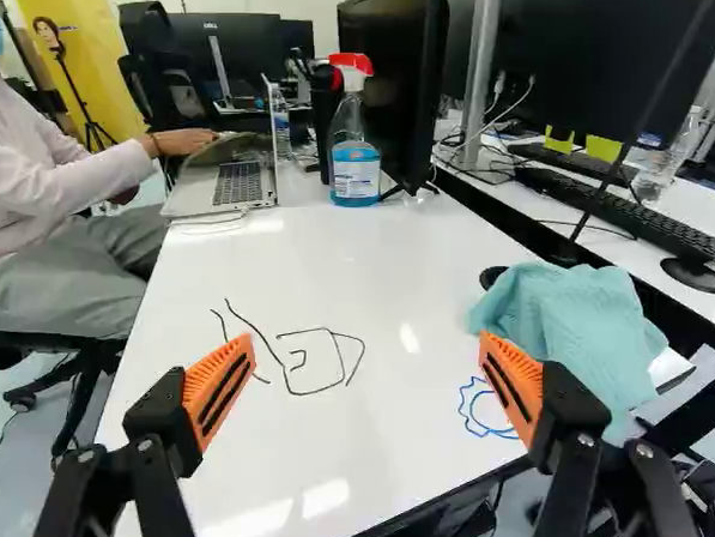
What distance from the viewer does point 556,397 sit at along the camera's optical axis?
0.355 feet

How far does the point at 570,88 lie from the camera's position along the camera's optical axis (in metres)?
0.59

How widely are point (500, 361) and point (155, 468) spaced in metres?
0.16

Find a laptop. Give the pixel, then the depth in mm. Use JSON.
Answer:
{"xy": [241, 182], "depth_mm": 701}

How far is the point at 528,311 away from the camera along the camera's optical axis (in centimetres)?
29.5

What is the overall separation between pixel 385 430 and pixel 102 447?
0.20m

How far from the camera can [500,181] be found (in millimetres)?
716

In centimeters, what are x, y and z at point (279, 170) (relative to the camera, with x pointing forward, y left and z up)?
(82.0, 21.9, 27.4)

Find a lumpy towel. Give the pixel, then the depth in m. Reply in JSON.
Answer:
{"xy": [571, 315], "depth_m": 0.262}

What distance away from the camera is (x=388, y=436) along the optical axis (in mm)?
246

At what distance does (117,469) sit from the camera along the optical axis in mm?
102

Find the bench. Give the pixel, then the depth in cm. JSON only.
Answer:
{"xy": [271, 458], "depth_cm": 23.3}

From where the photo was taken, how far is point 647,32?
45.1cm

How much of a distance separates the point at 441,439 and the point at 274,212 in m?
0.51

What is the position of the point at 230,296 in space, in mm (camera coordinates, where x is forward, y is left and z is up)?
(397, 174, -39)

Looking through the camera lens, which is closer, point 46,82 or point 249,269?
point 249,269

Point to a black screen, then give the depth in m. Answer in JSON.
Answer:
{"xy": [399, 68], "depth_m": 0.519}

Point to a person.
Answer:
(44,157)

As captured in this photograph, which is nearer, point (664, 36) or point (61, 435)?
point (664, 36)

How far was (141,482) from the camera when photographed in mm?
91

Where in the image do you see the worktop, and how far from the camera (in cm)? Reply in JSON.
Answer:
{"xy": [391, 445], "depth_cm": 24.0}

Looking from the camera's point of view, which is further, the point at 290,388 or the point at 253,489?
the point at 290,388

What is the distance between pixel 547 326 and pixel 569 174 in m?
0.72
